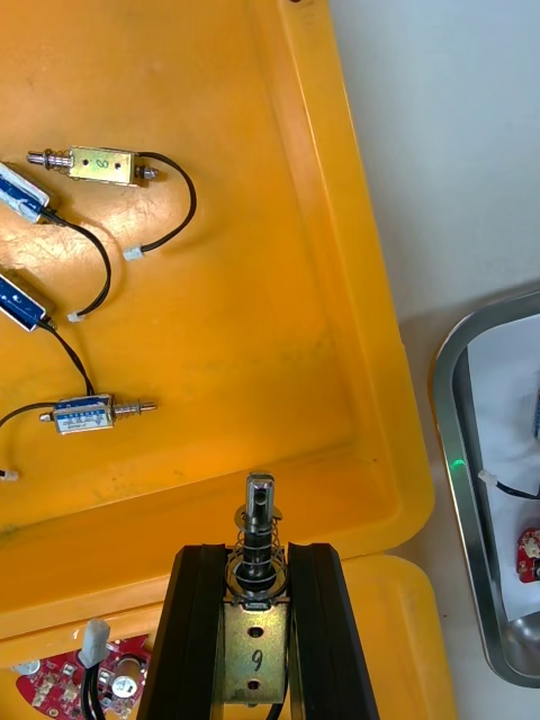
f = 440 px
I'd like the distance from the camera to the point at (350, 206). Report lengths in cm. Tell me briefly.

Measured from the camera, the point at (350, 206) is 15.7 centimeters away.

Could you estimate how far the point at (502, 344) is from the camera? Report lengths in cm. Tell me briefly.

The range from the camera to the point at (502, 344) is 23.9 centimeters.

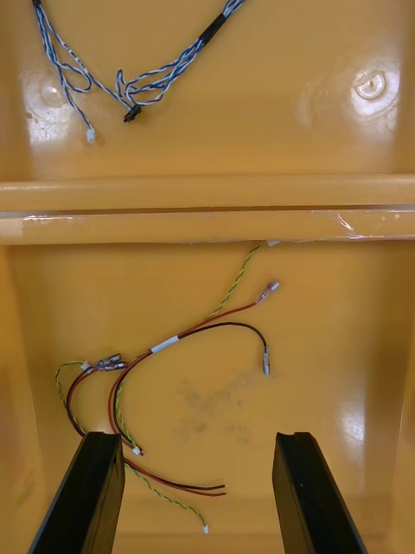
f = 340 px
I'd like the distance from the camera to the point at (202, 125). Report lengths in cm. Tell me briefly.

Measured from the camera, the point at (202, 125) is 22.6 centimeters away.

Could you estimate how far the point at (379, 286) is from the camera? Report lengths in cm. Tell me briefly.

The range from the camera to the point at (379, 286) is 24.9 centimeters.

